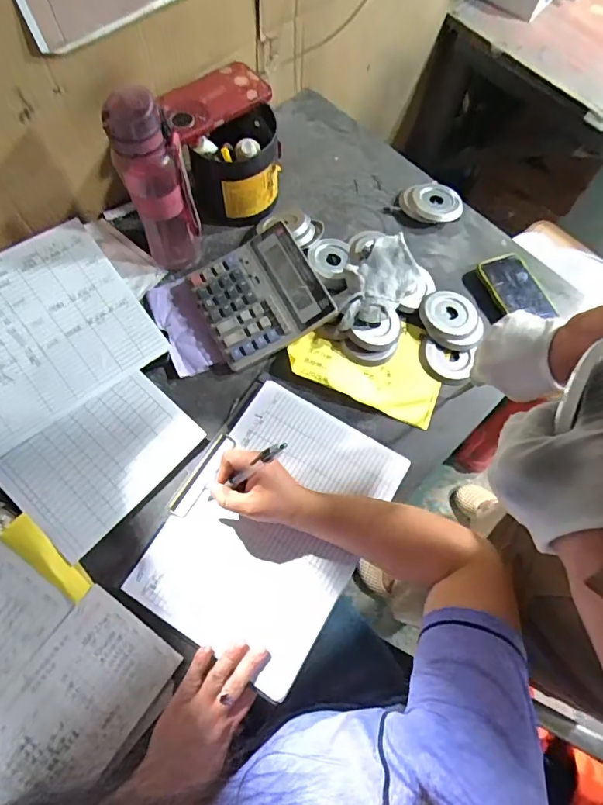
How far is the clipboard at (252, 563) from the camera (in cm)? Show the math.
Opposite edges: (333, 416), (200, 646)
Physical size ~ 31.2 cm
Size in pixels = sqrt((333 - 200)**2 + (646 - 416)**2) = 266 px
Focal length ~ 470 px
Distance from the camera = focal length * physical size / size in pixels = 470 * 31.2 / 266 = 55.1 cm
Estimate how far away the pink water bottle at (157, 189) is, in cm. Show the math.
Opposite edges: (129, 86), (177, 271)
Physical size ~ 23.8 cm
Size in pixels = sqrt((177 - 129)**2 + (271 - 86)**2) = 191 px
Distance from the camera = focal length * physical size / size in pixels = 470 * 23.8 / 191 = 58.6 cm
